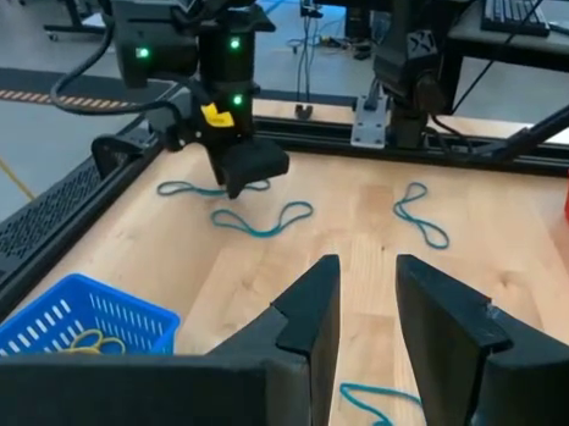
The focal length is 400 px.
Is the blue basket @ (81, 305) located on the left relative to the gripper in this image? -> Yes.
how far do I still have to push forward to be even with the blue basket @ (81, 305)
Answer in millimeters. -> Still 181 millimeters.
